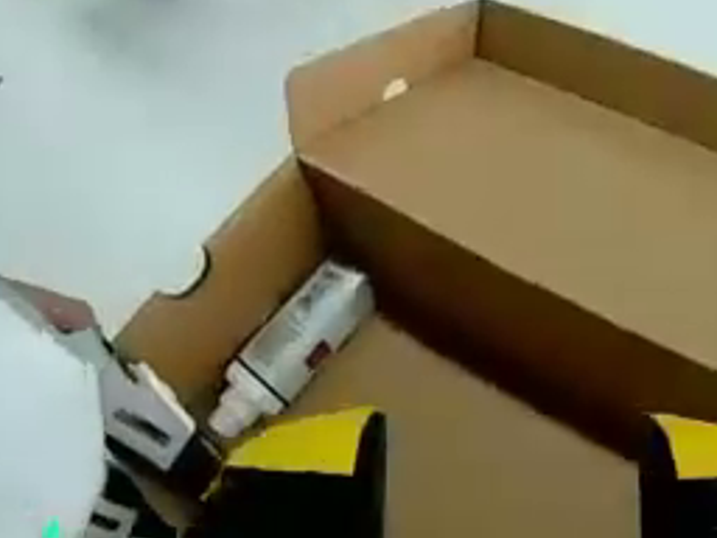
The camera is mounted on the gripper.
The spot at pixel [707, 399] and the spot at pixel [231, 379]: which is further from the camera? the spot at pixel [231, 379]
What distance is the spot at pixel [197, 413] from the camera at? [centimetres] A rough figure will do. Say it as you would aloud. thirty centimetres
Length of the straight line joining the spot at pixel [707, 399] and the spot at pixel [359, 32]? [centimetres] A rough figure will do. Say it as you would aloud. forty-two centimetres
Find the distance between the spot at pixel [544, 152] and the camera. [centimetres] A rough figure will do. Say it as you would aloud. twenty-seven centimetres
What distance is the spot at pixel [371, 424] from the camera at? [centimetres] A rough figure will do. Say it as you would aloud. eleven centimetres
